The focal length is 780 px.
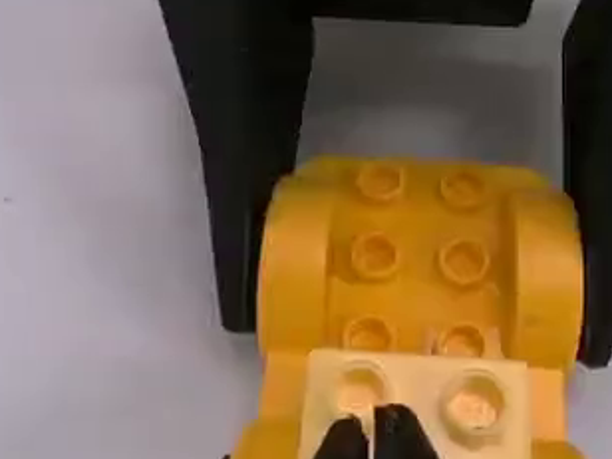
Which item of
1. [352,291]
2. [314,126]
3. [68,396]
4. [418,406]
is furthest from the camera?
[314,126]

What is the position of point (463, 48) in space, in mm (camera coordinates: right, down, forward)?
(41, -47, 195)

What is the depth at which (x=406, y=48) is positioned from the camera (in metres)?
0.194

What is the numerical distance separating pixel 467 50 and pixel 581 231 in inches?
3.13

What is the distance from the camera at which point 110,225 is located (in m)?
0.172

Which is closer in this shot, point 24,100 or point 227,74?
point 227,74

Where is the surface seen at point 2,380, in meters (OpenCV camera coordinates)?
(-0.058, 0.029, 0.156)

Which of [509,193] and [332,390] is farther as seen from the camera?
[509,193]

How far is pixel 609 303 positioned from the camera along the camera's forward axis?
0.431 feet

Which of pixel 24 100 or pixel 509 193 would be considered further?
pixel 24 100

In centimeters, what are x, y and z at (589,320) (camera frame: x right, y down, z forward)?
(5.0, 1.6, 13.3)

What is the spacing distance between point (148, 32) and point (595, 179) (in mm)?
122

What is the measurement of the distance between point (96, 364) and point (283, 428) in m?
0.053

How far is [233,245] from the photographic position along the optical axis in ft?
0.455

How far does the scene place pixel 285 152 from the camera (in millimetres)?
148

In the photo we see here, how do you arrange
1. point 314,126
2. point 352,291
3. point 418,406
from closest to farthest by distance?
point 418,406
point 352,291
point 314,126

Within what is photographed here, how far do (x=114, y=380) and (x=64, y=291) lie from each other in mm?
23

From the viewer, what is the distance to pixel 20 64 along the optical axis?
193 mm

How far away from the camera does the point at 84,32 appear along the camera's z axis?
0.198 m

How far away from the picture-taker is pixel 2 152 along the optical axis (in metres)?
0.181

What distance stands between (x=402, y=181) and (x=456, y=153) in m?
0.046

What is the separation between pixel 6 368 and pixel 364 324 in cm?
7.3

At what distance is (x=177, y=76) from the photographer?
19.1cm
